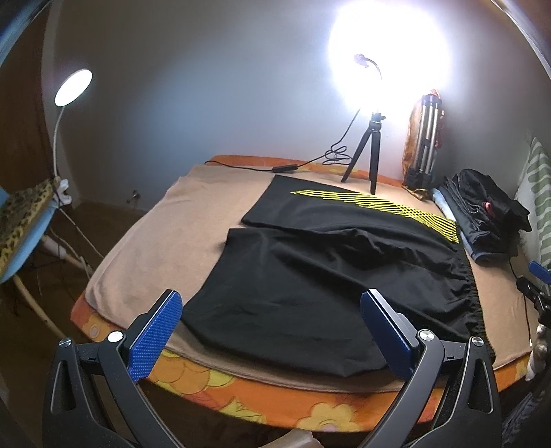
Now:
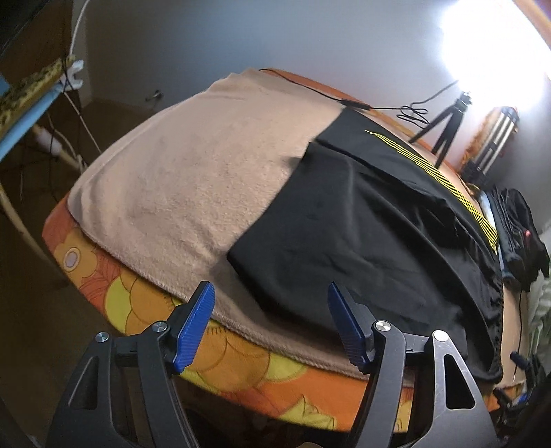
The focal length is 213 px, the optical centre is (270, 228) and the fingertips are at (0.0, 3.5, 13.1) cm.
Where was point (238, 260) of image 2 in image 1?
[185, 319]
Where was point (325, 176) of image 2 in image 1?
[244, 250]
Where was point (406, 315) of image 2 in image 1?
[315, 336]
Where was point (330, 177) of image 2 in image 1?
[247, 251]
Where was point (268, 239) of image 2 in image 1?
[201, 304]
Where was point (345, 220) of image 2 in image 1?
[256, 279]
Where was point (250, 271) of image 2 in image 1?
[192, 324]
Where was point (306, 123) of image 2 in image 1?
[237, 207]
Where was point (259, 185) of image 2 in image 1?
[199, 270]
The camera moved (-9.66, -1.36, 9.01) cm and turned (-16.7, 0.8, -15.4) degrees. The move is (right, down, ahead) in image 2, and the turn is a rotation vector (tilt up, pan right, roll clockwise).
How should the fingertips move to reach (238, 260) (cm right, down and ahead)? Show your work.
Same point in image 1: (185, 319)
Lens distortion: too large to triangulate
Depth by eye ≈ 14.6 cm
Right of the camera = (x − centre x) × depth / focal length = (238 − 270) × 14.6 / 213 = -2.2 cm
Down from the camera = (y − centre y) × depth / focal length = (260 − 228) × 14.6 / 213 = 2.2 cm
Offset = (right, down, depth) − fingertips = (-2.2, 2.2, 14.6) − (0.0, 3.5, 13.1) = (-2.2, -1.3, 1.5) cm
Between the fingers? no
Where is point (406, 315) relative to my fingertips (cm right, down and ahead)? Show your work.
Same point in image 1: (315, 336)
Lens distortion: too large to triangulate
Depth by eye ≈ 14.9 cm
Right of the camera ≈ 12.1 cm
Down from the camera ≈ 7.7 cm
Offset = (right, down, depth) − fingertips = (12.1, 7.7, 14.9) − (0.0, 3.5, 13.1) = (12.1, 4.2, 1.8) cm
Between the fingers? no
